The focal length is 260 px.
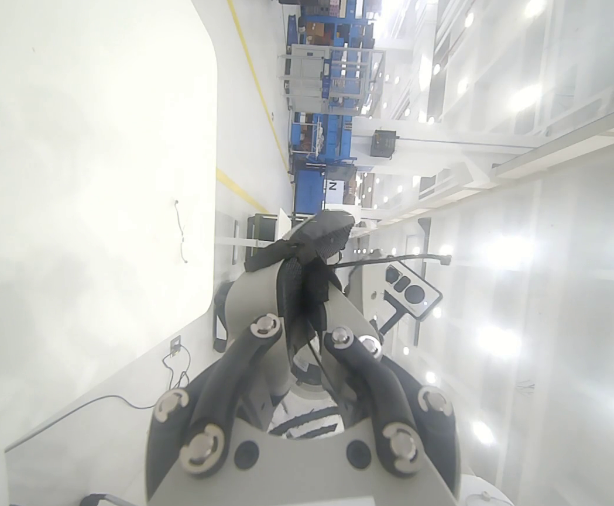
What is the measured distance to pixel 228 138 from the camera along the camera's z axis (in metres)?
2.462

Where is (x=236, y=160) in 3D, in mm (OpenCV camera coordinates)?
(-704, -910, 2684)

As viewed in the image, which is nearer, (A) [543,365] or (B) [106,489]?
(B) [106,489]

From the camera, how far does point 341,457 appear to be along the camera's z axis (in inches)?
2.26

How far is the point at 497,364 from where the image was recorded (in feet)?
13.937

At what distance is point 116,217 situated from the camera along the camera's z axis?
33.7 centimetres

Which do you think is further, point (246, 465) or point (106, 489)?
point (106, 489)

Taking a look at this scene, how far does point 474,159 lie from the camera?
5074 millimetres

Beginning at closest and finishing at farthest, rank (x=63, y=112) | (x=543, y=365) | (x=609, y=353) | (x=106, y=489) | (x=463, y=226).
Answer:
(x=63, y=112), (x=106, y=489), (x=609, y=353), (x=543, y=365), (x=463, y=226)

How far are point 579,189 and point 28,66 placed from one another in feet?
17.955

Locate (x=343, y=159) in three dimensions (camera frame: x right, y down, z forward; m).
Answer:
(0.796, -1.997, 5.780)

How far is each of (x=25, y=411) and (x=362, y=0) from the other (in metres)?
6.604

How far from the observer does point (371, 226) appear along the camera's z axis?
7309 mm

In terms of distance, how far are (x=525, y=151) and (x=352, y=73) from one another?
3.282 m

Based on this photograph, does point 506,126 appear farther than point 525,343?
Yes

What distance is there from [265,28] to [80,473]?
175.61 inches

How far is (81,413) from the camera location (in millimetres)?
1071

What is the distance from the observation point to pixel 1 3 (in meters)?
0.214

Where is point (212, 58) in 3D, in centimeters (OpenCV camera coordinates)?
(-20.1, -41.3, 59.1)

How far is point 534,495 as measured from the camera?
138.37 inches

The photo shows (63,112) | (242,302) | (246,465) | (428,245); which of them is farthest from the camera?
(428,245)

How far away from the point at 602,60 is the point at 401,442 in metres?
5.747

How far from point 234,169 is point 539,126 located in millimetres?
4732
